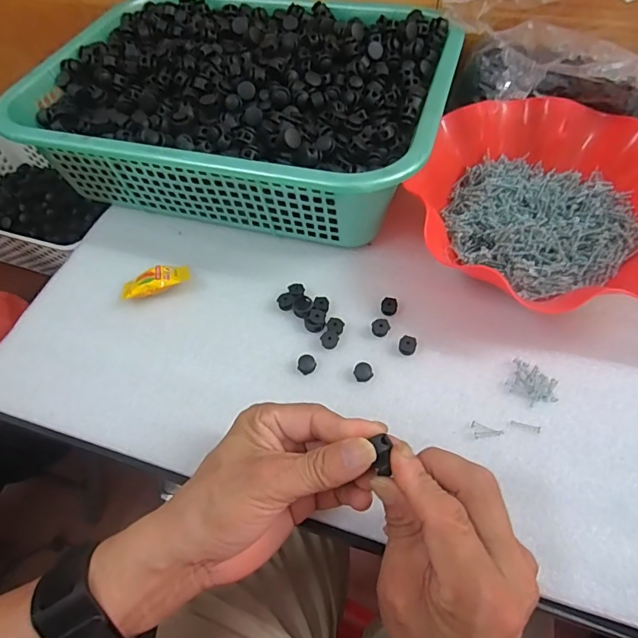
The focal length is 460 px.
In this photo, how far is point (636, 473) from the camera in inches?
11.81

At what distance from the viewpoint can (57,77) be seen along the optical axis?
0.459 meters

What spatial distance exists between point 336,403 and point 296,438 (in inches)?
3.10

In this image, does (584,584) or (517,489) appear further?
(517,489)

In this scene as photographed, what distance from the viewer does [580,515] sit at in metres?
0.290

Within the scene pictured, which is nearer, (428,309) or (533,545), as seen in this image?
(533,545)

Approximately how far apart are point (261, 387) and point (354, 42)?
1.131 ft

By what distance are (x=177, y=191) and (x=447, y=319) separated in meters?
0.260

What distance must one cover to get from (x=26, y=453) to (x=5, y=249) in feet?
1.084

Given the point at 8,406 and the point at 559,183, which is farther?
the point at 559,183

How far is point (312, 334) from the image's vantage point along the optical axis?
0.376 m

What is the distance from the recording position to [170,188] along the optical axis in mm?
411

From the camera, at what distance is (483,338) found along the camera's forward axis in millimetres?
366

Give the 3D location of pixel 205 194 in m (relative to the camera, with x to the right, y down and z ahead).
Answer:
(-0.099, -0.109, 0.406)

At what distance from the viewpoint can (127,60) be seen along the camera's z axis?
0.481 m

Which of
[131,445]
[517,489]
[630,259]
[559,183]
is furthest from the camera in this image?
[559,183]

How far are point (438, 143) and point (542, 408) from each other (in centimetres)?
25.0

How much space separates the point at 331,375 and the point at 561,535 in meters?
0.180

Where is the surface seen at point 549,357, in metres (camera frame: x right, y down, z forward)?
(0.173, 0.029, 0.353)

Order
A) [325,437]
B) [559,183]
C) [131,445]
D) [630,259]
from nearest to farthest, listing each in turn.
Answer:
[325,437] → [131,445] → [630,259] → [559,183]

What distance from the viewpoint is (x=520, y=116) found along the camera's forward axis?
437 mm

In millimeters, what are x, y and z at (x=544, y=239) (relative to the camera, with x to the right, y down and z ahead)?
(184, -65, 384)

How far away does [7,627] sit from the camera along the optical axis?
9.82 inches
